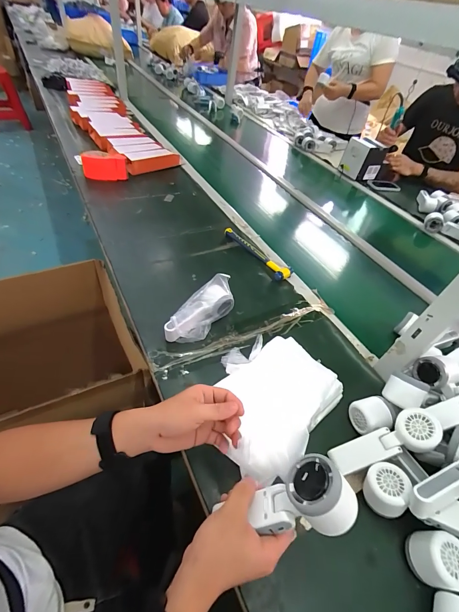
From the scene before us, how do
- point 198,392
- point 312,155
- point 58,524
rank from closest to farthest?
point 198,392 → point 58,524 → point 312,155

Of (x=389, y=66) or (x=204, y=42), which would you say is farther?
(x=204, y=42)

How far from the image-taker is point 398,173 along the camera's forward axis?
134.4 centimetres

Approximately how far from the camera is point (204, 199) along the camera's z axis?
1.029 meters

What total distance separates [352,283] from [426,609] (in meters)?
2.166

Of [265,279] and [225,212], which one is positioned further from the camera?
[225,212]

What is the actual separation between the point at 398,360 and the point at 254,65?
257.6 centimetres

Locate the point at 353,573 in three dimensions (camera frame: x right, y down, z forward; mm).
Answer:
(161, 348, 377)

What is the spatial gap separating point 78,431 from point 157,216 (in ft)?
2.223

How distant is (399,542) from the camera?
16.06 inches

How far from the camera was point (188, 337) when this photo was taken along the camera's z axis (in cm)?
58.8

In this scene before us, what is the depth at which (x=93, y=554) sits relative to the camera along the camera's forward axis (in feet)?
1.715

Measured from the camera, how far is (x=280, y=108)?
182.7 cm

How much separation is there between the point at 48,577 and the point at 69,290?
705 mm

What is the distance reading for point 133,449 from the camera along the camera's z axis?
1.199 ft

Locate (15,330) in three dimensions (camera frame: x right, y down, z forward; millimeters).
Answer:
(-666, 78, 904)

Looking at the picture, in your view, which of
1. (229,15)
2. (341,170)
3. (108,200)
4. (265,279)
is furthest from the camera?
(229,15)

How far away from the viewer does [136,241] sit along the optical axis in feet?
2.626

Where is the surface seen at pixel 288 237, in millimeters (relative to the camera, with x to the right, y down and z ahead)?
(475, -552, 2325)

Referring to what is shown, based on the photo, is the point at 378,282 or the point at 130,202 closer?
the point at 130,202

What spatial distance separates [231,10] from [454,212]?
2057mm

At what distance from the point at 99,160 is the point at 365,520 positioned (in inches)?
45.54

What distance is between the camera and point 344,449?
0.461m
